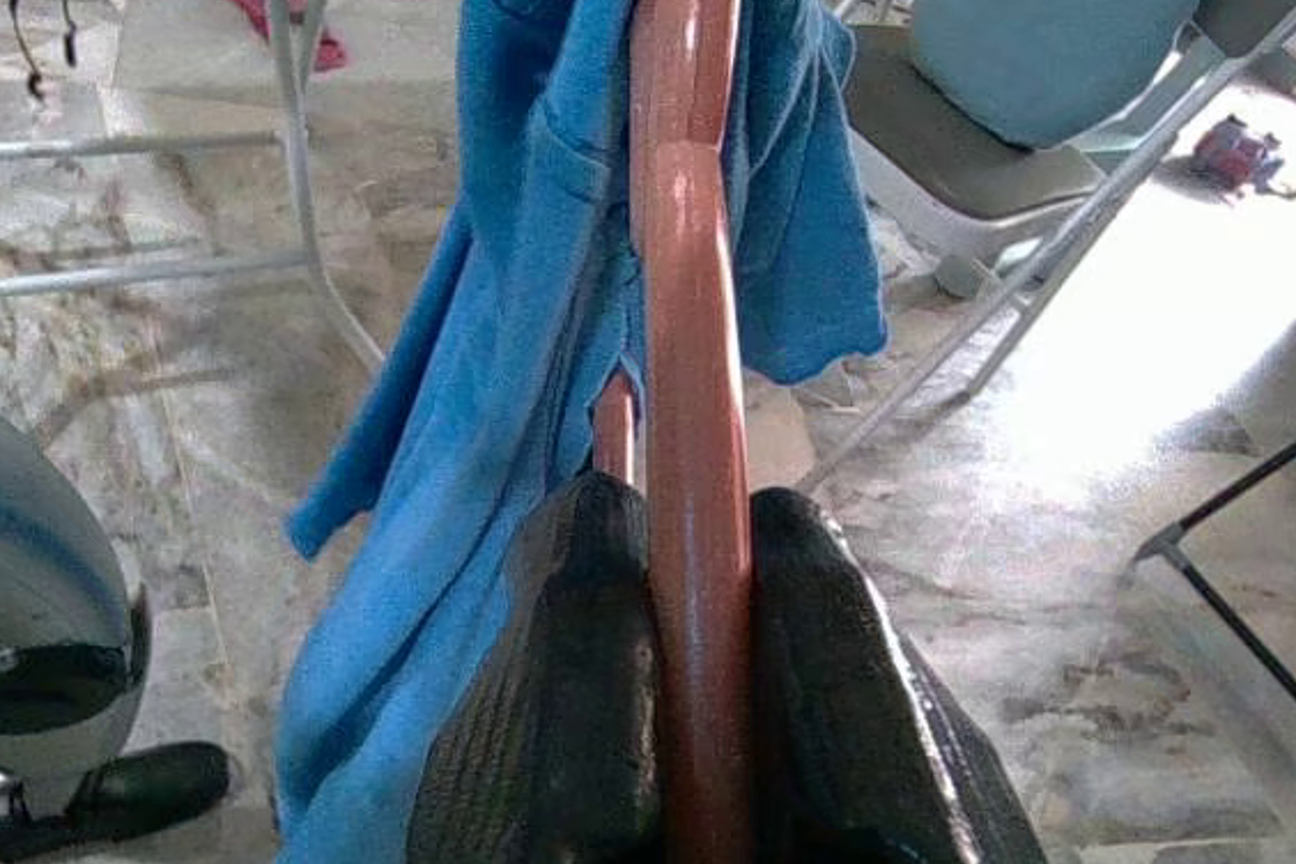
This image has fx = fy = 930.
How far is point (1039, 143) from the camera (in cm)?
101.4
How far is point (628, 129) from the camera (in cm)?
11.9
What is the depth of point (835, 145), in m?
0.154
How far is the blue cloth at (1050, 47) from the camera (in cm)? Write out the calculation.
True span ≈ 26.0 cm
Endpoints: (913, 47), (1170, 47)
Span in pixels = 1170 - 913 = 257 px
Depth = focal length * true span / span in pixels = 930 * 26.0 / 257 = 94.1 cm
